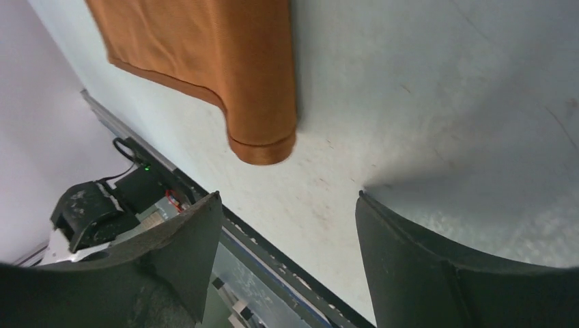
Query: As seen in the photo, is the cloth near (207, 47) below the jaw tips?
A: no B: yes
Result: A: no
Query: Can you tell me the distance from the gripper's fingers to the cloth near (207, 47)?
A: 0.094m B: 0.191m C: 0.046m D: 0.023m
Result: A: 0.094m
